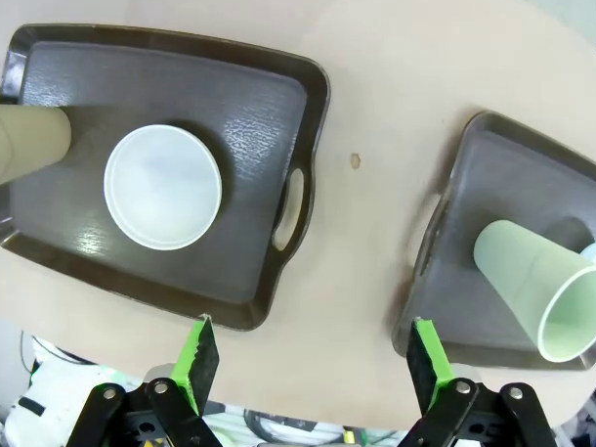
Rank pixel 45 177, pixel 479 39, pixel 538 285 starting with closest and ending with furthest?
pixel 538 285, pixel 479 39, pixel 45 177

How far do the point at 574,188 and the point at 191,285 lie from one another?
0.457 m

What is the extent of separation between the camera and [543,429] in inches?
2.73

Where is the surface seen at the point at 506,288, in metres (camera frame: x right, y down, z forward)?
(0.182, 0.055, 0.270)

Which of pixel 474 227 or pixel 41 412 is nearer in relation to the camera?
pixel 474 227

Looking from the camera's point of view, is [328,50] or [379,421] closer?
[328,50]

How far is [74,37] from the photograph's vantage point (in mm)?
318

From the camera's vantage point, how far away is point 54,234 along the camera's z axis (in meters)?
0.396

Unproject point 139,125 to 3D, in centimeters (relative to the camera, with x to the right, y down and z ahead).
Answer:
(-16.9, -10.5, 34.5)

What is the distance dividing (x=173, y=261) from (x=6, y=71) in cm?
35.7

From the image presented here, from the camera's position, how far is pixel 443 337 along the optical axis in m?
0.385

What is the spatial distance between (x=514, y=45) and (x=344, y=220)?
0.851 feet

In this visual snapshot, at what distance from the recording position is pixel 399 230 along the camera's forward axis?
35.1cm

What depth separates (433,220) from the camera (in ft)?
1.115

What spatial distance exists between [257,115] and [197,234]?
0.135 meters

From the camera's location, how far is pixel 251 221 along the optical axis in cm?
36.5

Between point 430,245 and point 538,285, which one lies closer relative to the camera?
point 538,285

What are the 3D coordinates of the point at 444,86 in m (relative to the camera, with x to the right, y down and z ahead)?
(0.140, -0.132, 0.306)

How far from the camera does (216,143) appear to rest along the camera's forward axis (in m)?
0.344

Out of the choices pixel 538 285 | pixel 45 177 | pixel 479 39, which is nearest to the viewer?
pixel 538 285

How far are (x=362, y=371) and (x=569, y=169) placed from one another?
1.118ft

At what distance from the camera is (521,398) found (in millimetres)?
83

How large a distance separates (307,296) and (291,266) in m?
0.039
